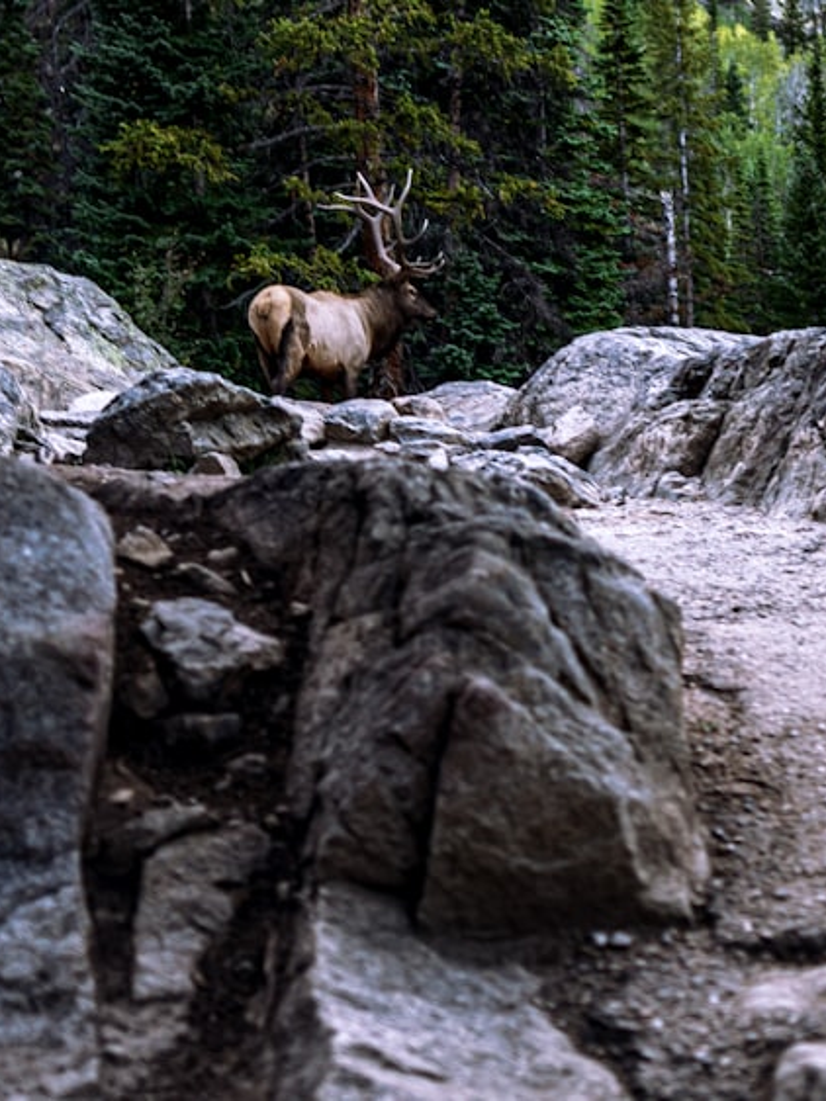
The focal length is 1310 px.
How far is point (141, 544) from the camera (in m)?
4.43
